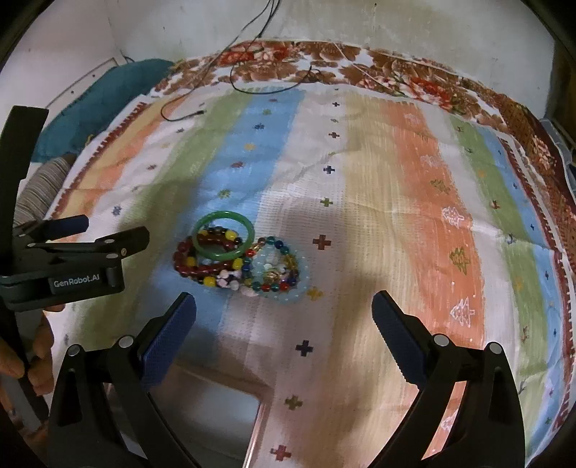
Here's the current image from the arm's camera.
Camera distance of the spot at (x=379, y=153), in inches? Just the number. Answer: 12.4
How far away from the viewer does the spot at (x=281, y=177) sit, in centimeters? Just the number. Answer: 30.0
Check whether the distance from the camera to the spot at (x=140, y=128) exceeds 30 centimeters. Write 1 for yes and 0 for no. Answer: 1
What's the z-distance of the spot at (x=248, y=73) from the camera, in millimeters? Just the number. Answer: 546
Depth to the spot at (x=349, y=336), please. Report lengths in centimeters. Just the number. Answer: 18.8
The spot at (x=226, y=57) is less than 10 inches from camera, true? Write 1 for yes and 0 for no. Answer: 0
